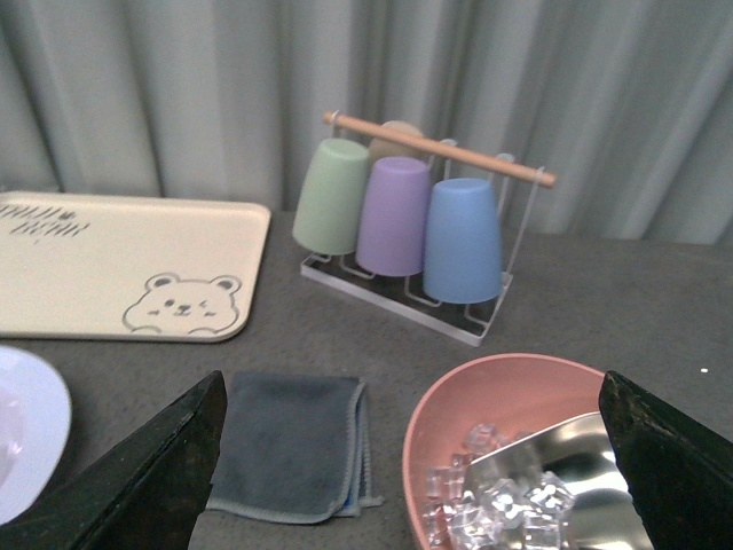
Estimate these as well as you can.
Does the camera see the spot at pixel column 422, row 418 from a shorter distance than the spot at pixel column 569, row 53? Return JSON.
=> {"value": true}
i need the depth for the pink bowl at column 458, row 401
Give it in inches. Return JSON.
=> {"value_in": 12.9}
